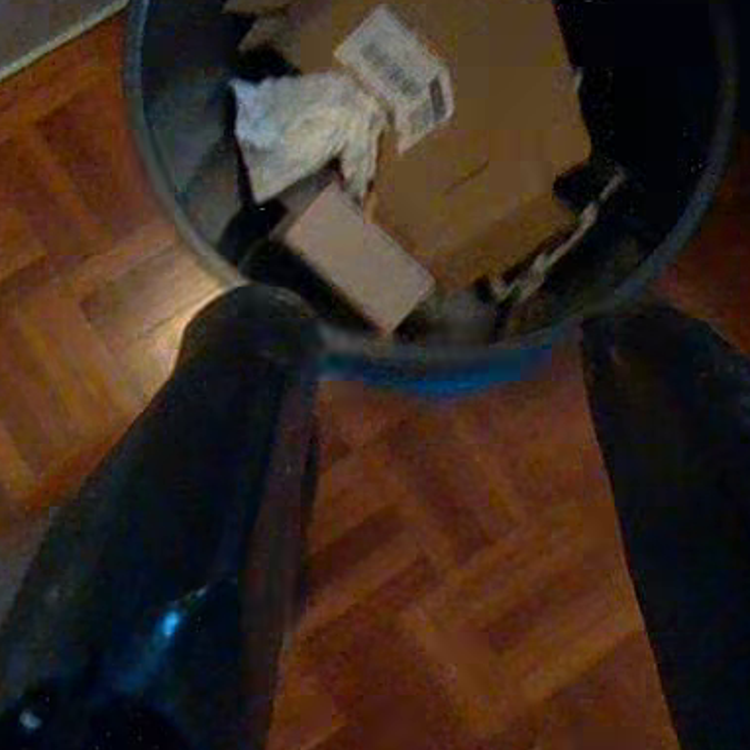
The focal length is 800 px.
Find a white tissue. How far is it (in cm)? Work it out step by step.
Pixel: (297, 124)
Edges: (238, 140), (379, 135)
Apparent span = sqrt((379 - 238)^2 + (140 - 135)^2) = 141 px
Physical span: about 9.1 cm
Depth = focal length * physical span / apparent span = 800 * 9.1 / 141 = 51.6 cm
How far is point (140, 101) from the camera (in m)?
0.358
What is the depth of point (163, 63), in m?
0.395
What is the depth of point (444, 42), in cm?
49.3
